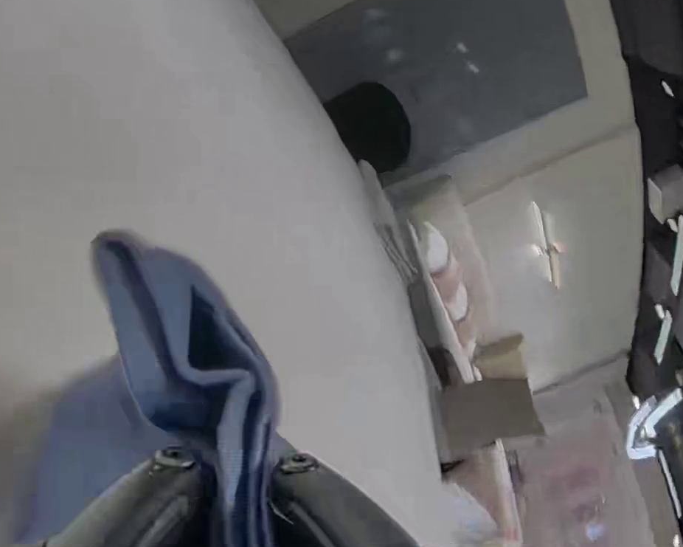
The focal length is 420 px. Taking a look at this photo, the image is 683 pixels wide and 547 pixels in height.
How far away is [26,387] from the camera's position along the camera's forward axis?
0.155 metres

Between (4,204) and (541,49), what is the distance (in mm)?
3451

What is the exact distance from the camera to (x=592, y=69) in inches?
109.14

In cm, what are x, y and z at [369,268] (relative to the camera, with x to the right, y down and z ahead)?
(6.8, -1.2, 99.4)

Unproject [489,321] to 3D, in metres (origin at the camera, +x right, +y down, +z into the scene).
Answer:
(1.600, 0.510, 4.370)

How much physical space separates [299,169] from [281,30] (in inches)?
90.66

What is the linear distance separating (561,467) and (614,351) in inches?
87.73

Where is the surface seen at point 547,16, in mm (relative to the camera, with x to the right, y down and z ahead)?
(1614, -1815, 2514)

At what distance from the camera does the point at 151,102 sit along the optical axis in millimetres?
350

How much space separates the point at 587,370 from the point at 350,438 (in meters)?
6.187

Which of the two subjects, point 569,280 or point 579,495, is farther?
point 579,495

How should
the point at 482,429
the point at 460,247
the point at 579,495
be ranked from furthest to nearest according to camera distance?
the point at 579,495
the point at 460,247
the point at 482,429

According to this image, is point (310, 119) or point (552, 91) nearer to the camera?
point (310, 119)

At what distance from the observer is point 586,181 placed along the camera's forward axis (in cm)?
344.9

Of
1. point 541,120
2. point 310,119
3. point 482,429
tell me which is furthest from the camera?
point 541,120

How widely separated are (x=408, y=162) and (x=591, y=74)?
5.695ft

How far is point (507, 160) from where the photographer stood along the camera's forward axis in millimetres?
3295

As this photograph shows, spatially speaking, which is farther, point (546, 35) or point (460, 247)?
point (460, 247)

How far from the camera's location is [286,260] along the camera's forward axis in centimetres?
52.1

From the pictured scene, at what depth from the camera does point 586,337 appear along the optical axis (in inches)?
193.51

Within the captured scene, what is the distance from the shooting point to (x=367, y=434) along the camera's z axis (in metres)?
0.582

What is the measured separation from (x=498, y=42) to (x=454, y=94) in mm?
520

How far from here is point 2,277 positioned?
159mm
